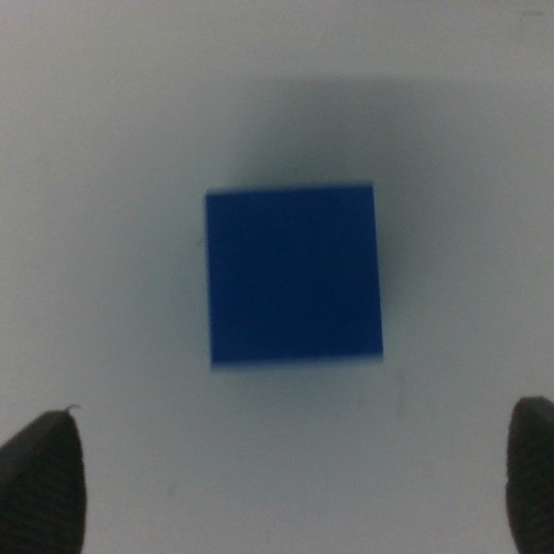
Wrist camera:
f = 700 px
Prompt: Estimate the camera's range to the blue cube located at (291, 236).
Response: 20.2cm

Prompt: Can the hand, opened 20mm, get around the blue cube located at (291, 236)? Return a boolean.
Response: false

